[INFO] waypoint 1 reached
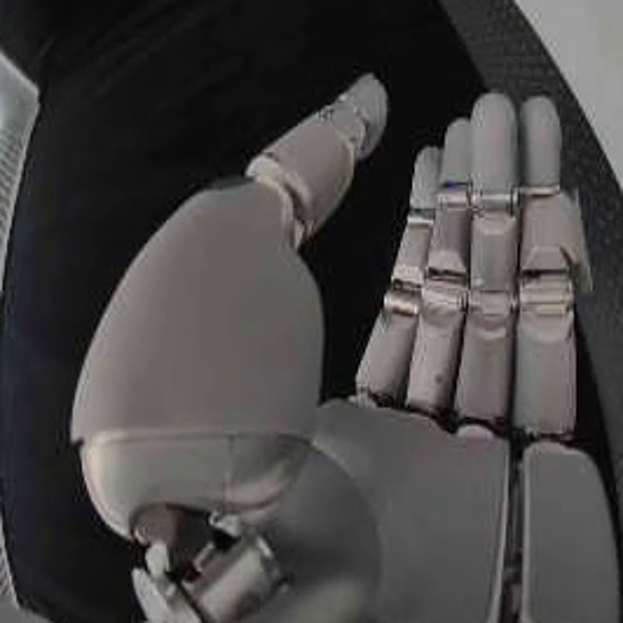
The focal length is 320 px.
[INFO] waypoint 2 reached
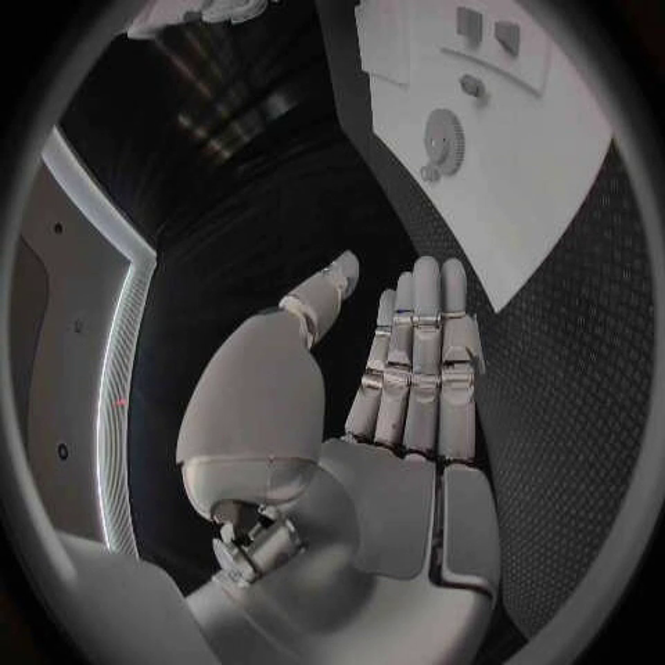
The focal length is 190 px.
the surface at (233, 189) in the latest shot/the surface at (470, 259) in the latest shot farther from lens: The surface at (233, 189) in the latest shot.
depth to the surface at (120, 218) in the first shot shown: 90.5 cm.
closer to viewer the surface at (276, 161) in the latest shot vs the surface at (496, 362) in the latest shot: The surface at (496, 362) in the latest shot.
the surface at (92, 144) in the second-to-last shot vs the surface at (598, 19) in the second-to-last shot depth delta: 92.8 cm.
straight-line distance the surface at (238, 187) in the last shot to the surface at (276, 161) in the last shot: 34.7 cm.
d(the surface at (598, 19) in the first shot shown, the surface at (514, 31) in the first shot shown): 10.3 cm.
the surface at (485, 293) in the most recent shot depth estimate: 17.9 cm.
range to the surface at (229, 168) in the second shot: 113.7 cm.
